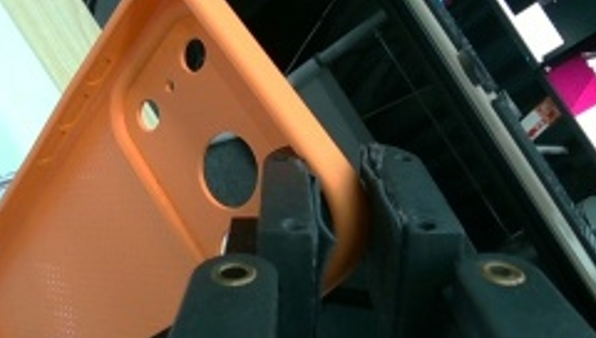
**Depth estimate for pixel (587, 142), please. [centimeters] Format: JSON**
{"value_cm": 133.2}

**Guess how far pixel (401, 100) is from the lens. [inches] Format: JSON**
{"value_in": 65.4}

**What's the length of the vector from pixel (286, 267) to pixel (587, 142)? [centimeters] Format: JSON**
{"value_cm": 144.9}

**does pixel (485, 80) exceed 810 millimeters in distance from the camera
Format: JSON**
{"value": true}

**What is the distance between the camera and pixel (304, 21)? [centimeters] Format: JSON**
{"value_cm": 171.5}

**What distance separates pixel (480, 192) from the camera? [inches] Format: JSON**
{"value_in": 60.6}

